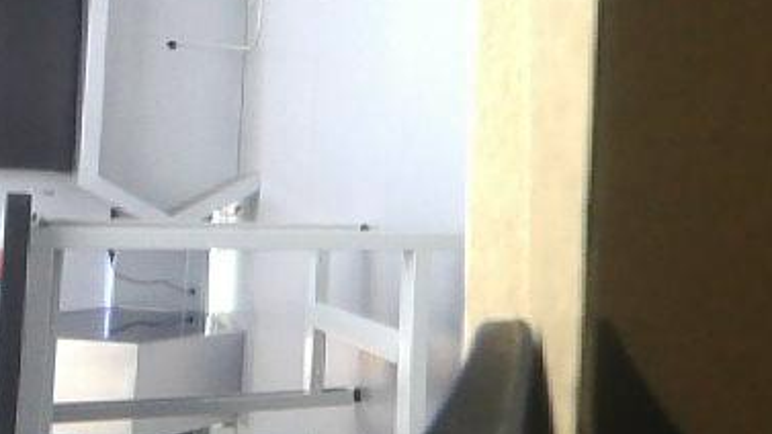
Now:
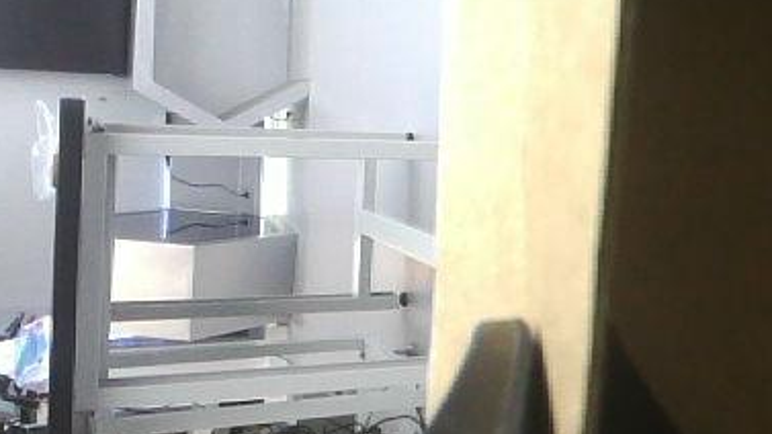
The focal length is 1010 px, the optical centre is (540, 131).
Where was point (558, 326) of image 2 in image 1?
moved
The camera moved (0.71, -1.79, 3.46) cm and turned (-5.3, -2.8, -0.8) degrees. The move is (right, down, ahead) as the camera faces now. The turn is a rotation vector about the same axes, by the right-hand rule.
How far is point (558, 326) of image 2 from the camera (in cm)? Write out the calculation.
Match in image 1: it moved, so can't triangulate
Depth by eye ≈ 10.2 cm
